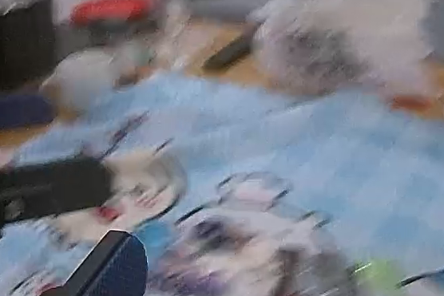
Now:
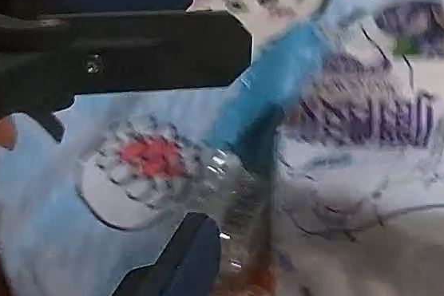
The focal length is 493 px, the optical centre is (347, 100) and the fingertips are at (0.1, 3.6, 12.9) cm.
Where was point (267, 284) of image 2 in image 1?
out of view
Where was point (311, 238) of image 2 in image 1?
out of view
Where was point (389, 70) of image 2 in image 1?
[199, 259]
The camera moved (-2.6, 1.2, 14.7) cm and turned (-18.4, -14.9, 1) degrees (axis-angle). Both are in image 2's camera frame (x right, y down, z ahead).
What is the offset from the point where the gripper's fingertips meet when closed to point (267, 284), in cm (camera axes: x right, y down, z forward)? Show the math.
Same point in image 1: out of view, so can't triangulate
Depth ≈ 18.0 cm
Right of the camera ≈ -3.1 cm
Down from the camera ≈ 7.2 cm
From the fingertips = (right, down, depth) - fingertips = (-3.1, 7.2, 18.0) - (0.1, 3.6, 12.9) = (-3.2, 3.6, 5.1) cm
Between the fingers? no
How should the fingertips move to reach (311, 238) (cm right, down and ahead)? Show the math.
Same point in image 1: out of view, so can't triangulate
Depth ≈ 14.4 cm
Right of the camera ≈ -1.1 cm
Down from the camera ≈ 4.2 cm
From the fingertips = (right, down, depth) - fingertips = (-1.1, 4.2, 14.4) - (0.1, 3.6, 12.9) = (-1.2, 0.6, 1.5) cm
Between the fingers? maybe
